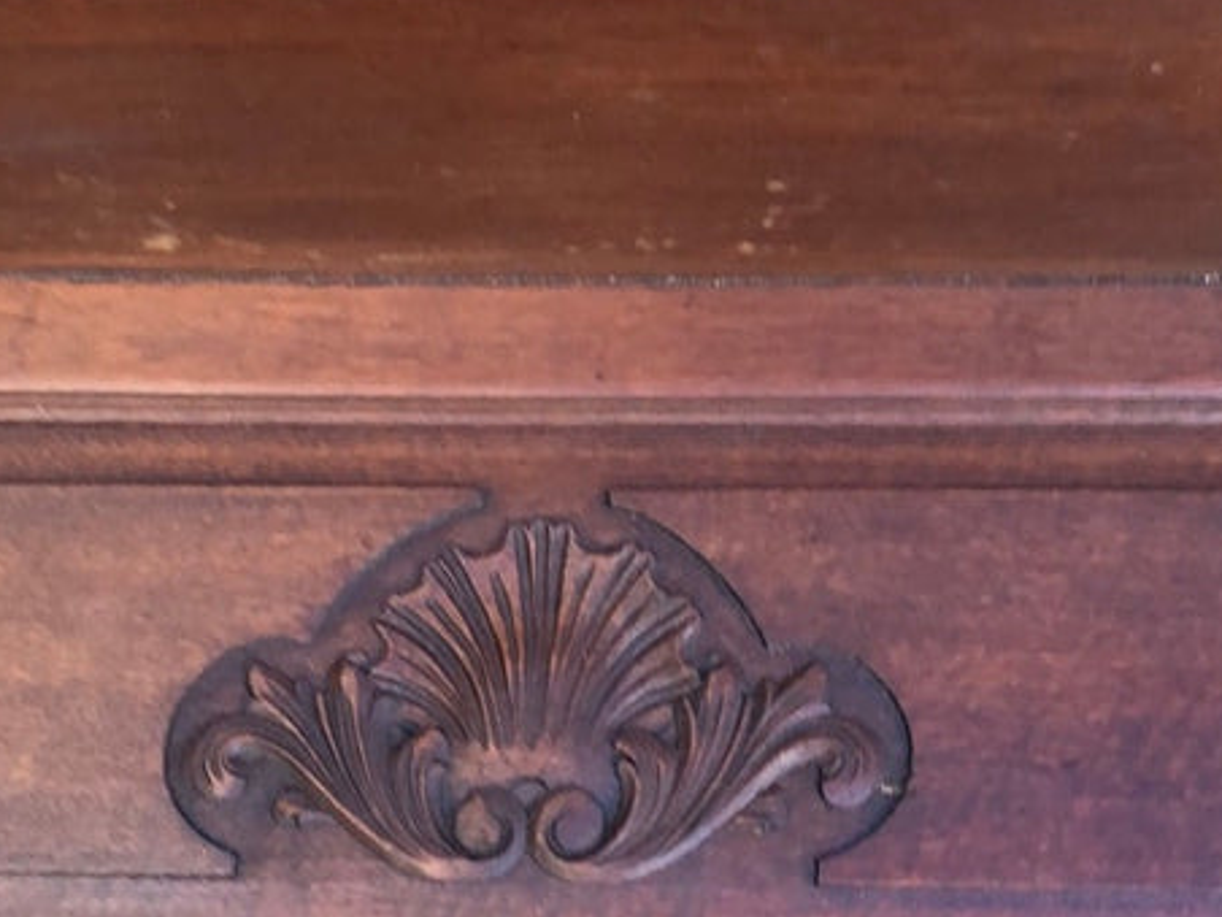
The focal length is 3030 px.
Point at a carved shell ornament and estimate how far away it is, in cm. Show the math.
Position in the image: (531, 712)
Edges: (174, 723), (893, 701)
Span in the image = sqrt((893 - 174)^2 + (723 - 701)^2) = 719 px
True span: about 21.4 cm
Depth = focal length * true span / span in the image = 3030 * 21.4 / 719 = 90.2 cm
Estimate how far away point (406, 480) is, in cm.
91.2
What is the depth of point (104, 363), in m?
0.903
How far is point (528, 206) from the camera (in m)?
0.847
